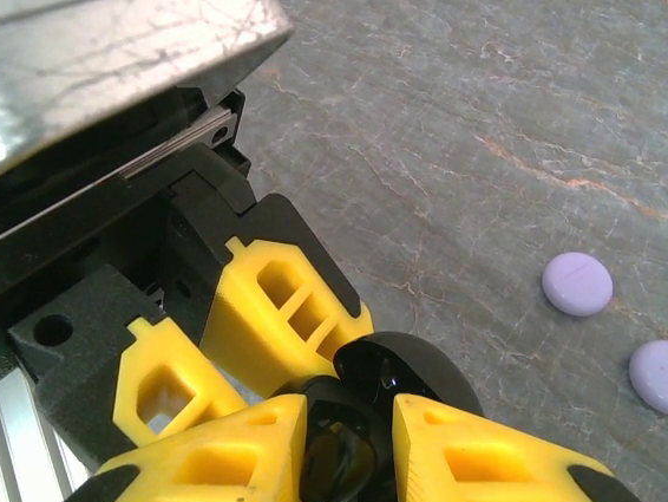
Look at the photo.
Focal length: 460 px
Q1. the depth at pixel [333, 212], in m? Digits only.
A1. 0.395

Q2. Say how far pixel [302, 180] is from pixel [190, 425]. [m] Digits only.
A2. 0.336

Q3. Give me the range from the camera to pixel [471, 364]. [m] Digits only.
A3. 0.327

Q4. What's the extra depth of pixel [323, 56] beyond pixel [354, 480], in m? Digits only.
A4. 0.392

